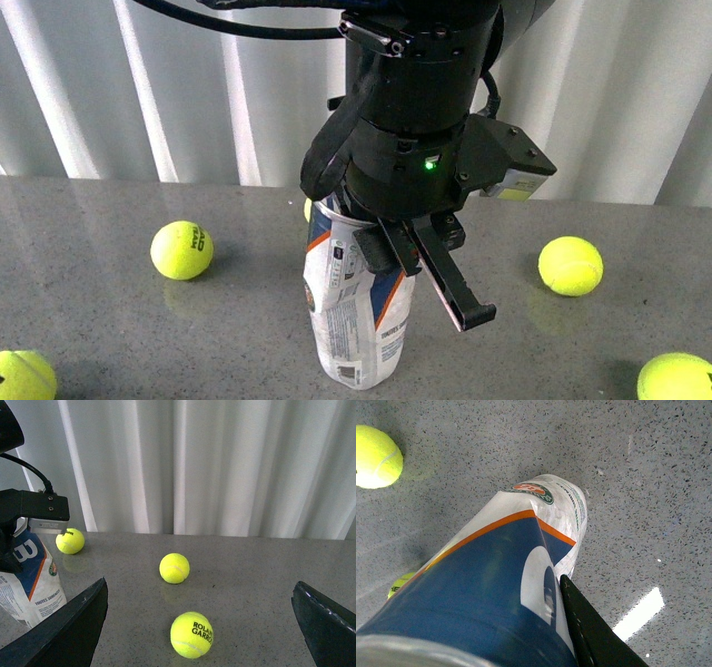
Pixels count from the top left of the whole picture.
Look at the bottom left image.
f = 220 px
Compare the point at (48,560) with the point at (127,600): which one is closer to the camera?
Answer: The point at (48,560).
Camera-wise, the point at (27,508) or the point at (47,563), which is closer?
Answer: The point at (27,508).
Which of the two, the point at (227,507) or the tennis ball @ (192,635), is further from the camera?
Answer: The point at (227,507).
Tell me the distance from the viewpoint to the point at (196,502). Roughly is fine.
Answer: 66cm.
